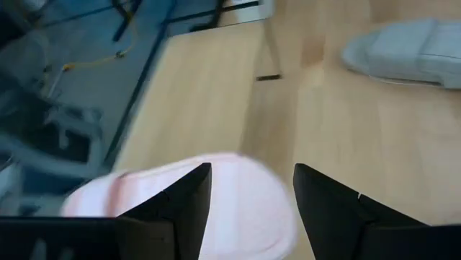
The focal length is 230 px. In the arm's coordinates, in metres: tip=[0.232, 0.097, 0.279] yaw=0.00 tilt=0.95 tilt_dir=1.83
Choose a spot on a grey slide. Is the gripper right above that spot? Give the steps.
Grey slide: at (410, 50)
Where the gripper would land: (307, 244)
Gap right in the image: about 0.207 m
Gap up in the image: about 0.263 m
Image right, in the arm's axes = (cos(yaw), sin(yaw)) = (cos(0.00), sin(0.00)) = (1.000, 0.000)
Image up, in the arm's axes = (-sin(yaw), cos(yaw)) = (0.000, 1.000)
Move = gap right * image right + gap up * image up = 0.207 * (1.000, 0.000) + 0.263 * (0.000, 1.000) = (0.207, 0.263) m
New position = tip + move = (0.232, 0.097) + (0.207, 0.263) = (0.439, 0.360) m
Length of the move = sqrt(0.207^2 + 0.263^2) = 0.335 m
Lined up (within 0.02 m)? 0.335 >= 0.02, so no
